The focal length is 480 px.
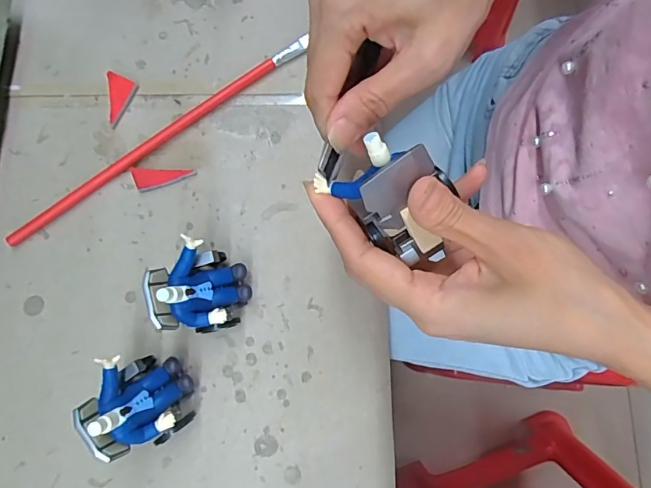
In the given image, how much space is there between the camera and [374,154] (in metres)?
0.201

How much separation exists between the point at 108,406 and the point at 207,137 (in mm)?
180

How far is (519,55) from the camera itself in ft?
1.319

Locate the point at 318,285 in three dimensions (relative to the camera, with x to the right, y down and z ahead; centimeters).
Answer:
(-0.4, 2.7, 31.7)

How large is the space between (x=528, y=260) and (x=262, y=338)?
0.185 metres

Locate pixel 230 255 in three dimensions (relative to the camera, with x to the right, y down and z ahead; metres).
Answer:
(-0.063, 0.008, 0.323)

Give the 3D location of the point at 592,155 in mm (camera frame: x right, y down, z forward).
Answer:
(158, -52, 271)

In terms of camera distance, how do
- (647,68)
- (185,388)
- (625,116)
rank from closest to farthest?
(647,68) < (625,116) < (185,388)

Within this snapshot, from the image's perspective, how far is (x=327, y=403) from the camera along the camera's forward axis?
30.5 centimetres

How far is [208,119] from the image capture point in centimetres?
33.6

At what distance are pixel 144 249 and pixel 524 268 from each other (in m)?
0.245

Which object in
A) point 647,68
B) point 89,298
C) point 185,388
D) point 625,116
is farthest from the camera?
point 89,298

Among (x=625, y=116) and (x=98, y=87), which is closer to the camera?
(x=625, y=116)

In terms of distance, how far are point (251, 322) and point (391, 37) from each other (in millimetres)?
195

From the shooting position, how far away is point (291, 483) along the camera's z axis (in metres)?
0.299

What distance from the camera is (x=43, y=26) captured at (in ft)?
1.175

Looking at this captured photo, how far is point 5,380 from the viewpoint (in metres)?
0.318

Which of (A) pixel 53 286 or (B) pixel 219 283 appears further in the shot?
(A) pixel 53 286

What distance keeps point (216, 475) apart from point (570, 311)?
23.4 cm

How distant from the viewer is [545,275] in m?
0.186

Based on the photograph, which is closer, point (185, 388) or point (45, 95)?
point (185, 388)

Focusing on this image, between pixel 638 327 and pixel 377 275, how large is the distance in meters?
0.106

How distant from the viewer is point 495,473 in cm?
85.7
